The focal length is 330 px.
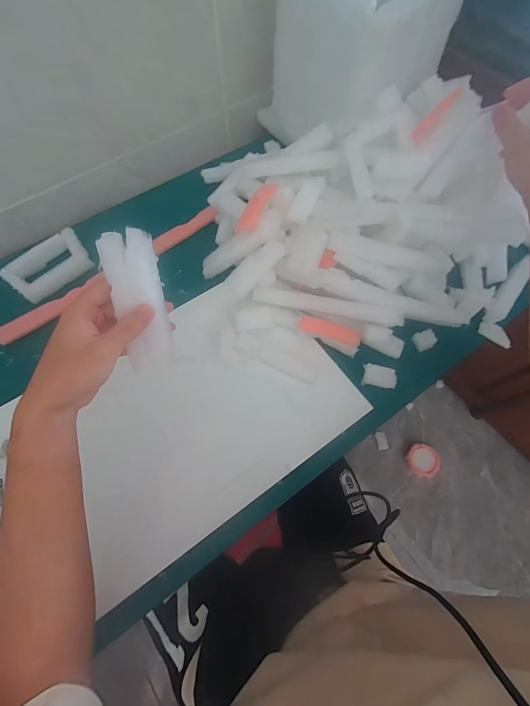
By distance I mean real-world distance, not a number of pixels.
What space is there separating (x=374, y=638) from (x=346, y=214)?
51.6 cm

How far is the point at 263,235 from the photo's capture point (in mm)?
460

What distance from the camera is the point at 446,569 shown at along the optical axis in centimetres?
100.7

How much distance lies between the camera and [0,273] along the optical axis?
1.702 feet

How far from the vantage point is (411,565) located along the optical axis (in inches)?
39.92

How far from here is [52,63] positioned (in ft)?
1.544

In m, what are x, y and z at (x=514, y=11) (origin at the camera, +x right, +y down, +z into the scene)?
(0.461, -0.632, 0.602)

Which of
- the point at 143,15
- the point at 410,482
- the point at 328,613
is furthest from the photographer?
the point at 410,482

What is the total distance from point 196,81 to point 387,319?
55.1 centimetres

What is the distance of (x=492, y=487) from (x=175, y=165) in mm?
1341

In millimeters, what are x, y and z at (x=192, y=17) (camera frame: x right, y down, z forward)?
(-115, -533, 518)

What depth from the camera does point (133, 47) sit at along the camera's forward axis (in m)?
0.512

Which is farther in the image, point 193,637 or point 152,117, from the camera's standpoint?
point 152,117

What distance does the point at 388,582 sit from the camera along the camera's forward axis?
1.517 ft

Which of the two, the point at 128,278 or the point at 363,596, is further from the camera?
the point at 363,596

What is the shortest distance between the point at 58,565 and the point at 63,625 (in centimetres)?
5.0

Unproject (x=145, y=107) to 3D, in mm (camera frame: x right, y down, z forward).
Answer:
(-213, -436, 578)

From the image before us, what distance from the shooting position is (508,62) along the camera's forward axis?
65.3cm

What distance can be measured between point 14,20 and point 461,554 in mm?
1545

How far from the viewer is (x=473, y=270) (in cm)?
52.0

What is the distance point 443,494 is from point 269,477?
2.827 ft

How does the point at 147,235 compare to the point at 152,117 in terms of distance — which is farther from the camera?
the point at 152,117

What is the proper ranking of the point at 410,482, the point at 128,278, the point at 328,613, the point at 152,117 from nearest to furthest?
the point at 128,278 < the point at 328,613 < the point at 152,117 < the point at 410,482
